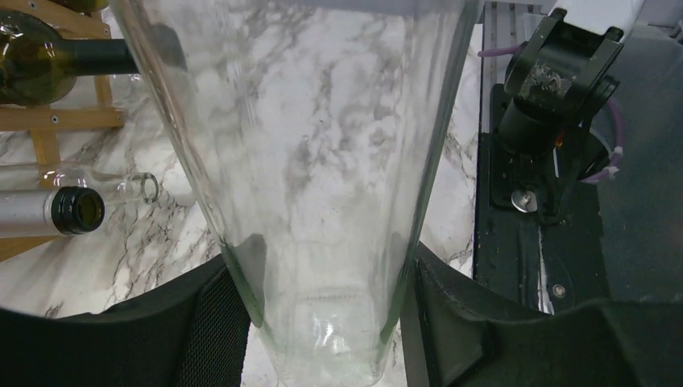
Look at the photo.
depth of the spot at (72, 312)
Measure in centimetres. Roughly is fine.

about 32 centimetres

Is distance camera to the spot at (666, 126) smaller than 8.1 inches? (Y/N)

N

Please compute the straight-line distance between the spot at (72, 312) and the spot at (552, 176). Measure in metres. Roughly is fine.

about 0.51 metres

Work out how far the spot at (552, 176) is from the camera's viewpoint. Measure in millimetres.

about 390 millimetres

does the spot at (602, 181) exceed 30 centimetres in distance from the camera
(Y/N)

Y

